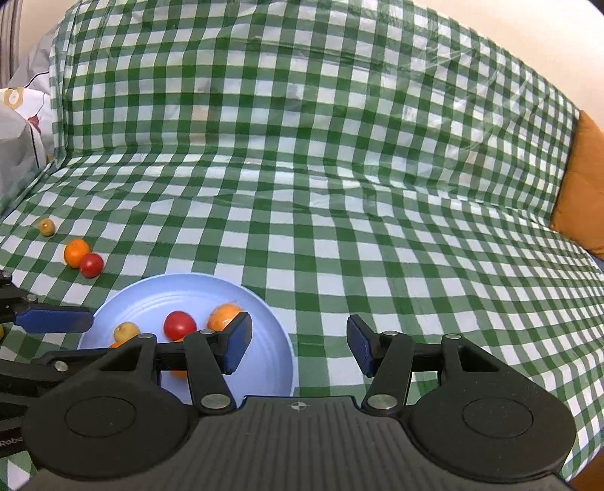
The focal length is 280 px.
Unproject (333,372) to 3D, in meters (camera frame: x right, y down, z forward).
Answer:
(0.032, 0.112, 0.248)

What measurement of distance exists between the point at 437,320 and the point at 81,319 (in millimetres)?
360

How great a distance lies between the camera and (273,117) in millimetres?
504

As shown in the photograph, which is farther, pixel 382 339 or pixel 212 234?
pixel 212 234

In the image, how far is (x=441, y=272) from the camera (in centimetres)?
37.5

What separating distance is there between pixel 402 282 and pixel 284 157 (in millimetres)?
345

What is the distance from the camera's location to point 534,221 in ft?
1.990

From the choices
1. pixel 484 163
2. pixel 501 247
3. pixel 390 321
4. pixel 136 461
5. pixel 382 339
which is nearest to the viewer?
pixel 136 461

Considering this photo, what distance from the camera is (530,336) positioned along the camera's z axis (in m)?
0.309

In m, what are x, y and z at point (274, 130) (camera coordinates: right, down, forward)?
(-0.049, -0.242, 0.520)

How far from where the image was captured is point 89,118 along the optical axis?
1.435 ft

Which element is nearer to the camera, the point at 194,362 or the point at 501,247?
the point at 194,362

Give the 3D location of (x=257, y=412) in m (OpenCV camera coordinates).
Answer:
(-0.008, 0.032, 0.051)

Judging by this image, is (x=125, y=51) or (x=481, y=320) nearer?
(x=481, y=320)

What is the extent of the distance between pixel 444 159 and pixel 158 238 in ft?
1.917

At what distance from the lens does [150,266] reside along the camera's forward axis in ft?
1.007

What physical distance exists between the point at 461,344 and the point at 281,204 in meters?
0.377

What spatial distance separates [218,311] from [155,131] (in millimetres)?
450

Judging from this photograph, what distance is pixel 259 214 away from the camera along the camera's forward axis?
40.8cm

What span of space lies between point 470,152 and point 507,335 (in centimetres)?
43.6

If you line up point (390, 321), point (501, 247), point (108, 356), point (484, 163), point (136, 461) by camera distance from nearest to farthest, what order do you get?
point (136, 461), point (108, 356), point (390, 321), point (501, 247), point (484, 163)

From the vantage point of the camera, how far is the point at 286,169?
0.514 metres

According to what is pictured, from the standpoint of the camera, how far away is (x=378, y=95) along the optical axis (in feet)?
1.597
